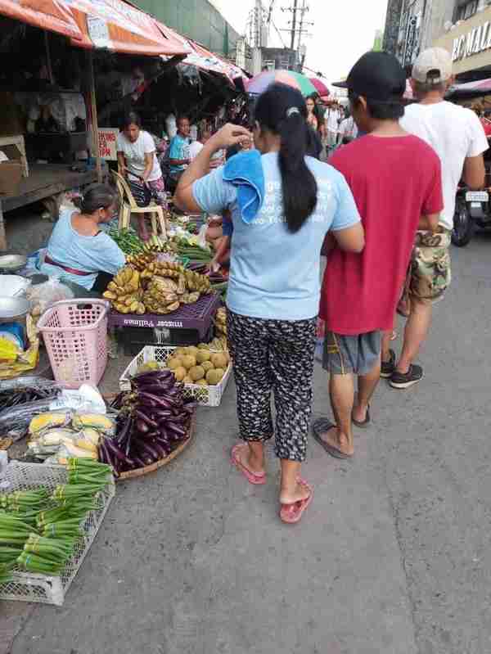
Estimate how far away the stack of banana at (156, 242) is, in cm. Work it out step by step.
Endpoints: (144, 244), (166, 244)
Actual size ≈ 29.7 cm
Apparent size = 166 - 144 = 22 px
Focal length ≈ 490 px
Distance = focal length · actual size / apparent size = 490 · 29.7 / 22 = 661.5 cm
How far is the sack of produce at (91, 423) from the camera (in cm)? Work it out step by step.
Endpoints: (71, 421), (115, 425)
Actual size ≈ 25.3 cm
Apparent size = √((115 - 71)² + (425 - 421)²) = 44 px
Distance = focal length · actual size / apparent size = 490 · 25.3 / 44 = 281.8 cm
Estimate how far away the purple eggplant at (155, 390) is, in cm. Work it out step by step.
Endpoints: (140, 388), (170, 392)
Actual size ≈ 19.0 cm
Apparent size = √((170 - 140)² + (392 - 388)²) = 30 px
Distance = focal length · actual size / apparent size = 490 · 19.0 / 30 = 310.3 cm
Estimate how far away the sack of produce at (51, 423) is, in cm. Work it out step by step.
Endpoints: (28, 428), (70, 414)
Actual size ≈ 25.5 cm
Apparent size = √((70 - 28)² + (428 - 414)²) = 44 px
Distance = focal length · actual size / apparent size = 490 · 25.5 / 44 = 284.0 cm
